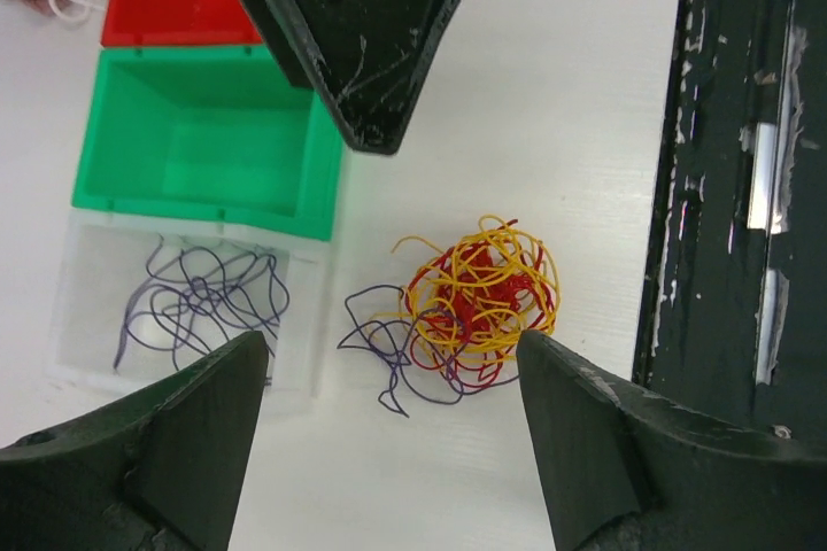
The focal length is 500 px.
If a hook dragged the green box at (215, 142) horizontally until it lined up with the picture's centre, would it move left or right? Right.
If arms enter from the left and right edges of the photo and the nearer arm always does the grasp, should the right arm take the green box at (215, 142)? No.
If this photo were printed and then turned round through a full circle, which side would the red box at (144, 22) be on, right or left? Left.
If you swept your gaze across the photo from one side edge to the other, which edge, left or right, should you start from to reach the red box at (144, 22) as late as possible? Right.
